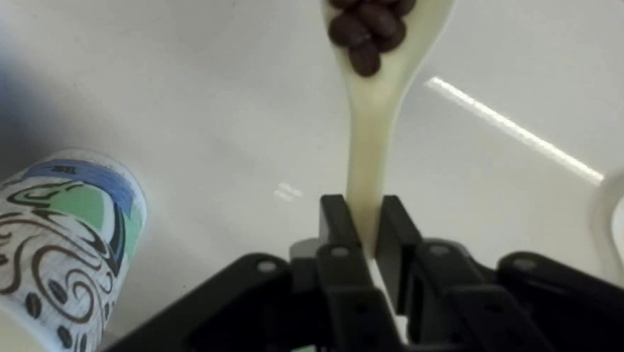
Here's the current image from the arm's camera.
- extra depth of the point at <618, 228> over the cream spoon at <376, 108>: 3.6 inches.
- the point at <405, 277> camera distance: 5.6 inches.
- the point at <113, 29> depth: 8.5 inches.
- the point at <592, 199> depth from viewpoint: 9.7 inches.
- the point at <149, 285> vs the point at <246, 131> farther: The point at <149, 285>.
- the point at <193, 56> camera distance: 8.6 inches.
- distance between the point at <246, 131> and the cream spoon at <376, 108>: 3.5 inches.
